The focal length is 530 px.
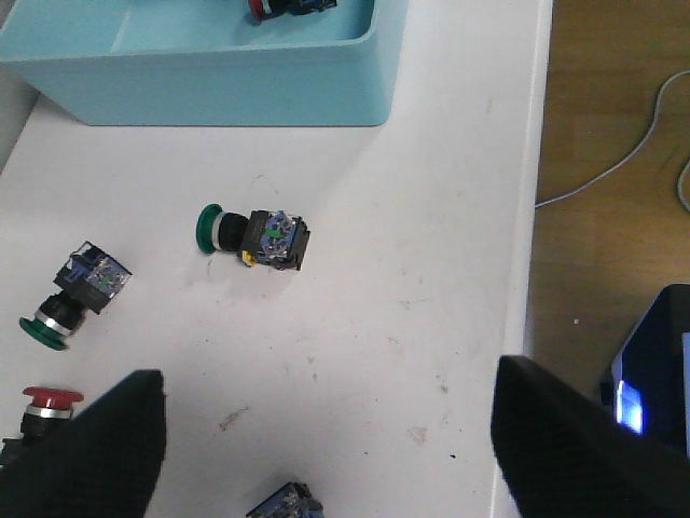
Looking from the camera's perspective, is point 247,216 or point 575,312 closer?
point 247,216

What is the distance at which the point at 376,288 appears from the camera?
1.188 feet

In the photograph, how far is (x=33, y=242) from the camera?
45.2 cm

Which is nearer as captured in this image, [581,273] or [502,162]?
[502,162]

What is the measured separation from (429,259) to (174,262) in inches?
7.74

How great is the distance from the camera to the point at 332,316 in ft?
1.187

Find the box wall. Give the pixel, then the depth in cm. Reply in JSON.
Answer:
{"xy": [217, 81], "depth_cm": 37.7}

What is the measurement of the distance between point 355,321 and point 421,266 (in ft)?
0.191

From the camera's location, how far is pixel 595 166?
3.729 feet

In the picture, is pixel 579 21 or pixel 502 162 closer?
pixel 502 162

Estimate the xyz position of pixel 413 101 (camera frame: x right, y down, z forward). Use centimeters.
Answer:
(5.3, -10.4, 41.5)

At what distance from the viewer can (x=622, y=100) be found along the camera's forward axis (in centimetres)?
117.9

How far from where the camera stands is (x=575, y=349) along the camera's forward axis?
3.326 feet

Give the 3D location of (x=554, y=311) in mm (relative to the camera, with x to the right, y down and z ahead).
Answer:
(414, 150, 1052)

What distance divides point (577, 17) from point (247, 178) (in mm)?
1182

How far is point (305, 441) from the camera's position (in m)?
0.334

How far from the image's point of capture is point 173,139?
0.458 m

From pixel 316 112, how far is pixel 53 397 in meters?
0.270
